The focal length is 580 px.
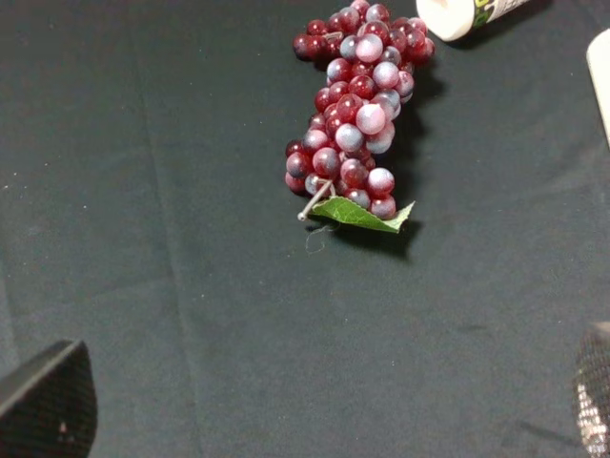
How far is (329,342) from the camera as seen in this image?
36.7 cm

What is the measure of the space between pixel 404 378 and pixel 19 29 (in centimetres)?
42.5

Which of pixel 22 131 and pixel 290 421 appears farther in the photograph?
pixel 22 131

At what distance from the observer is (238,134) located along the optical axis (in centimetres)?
44.9

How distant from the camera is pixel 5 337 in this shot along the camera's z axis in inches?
14.20

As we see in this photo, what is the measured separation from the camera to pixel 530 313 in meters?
0.383

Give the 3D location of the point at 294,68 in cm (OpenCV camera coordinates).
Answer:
(-1.3, -13.8, 48.7)

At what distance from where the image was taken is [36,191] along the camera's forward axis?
1.361 ft

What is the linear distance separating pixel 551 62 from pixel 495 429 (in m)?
0.320

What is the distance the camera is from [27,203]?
1.343 feet

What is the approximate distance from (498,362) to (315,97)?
8.83 inches

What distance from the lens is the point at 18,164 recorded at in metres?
0.426

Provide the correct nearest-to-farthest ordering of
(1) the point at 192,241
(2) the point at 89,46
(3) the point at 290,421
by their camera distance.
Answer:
(3) the point at 290,421, (1) the point at 192,241, (2) the point at 89,46

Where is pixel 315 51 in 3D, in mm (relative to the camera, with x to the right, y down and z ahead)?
(4, -149, 476)

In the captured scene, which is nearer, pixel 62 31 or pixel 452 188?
pixel 452 188

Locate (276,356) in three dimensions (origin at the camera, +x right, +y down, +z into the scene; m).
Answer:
(-0.021, 0.077, 0.361)

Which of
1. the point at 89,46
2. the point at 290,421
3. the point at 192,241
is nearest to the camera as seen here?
the point at 290,421

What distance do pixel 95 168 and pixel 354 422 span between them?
10.10 inches

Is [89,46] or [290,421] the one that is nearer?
[290,421]

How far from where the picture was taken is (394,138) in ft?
1.487

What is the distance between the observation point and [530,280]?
39.5cm

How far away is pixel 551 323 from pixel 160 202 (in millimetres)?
278

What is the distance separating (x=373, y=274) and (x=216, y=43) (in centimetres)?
25.0
